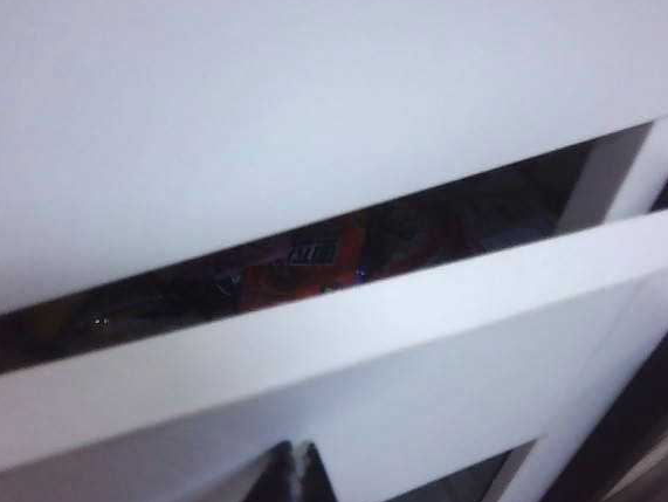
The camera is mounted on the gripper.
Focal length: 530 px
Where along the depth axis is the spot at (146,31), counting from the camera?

3.1 inches.

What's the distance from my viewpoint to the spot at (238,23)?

3.3 inches.

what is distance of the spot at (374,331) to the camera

3.5 inches.

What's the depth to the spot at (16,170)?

3.1 inches.

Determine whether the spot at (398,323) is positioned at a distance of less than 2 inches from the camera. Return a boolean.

False

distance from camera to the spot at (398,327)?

3.5 inches.

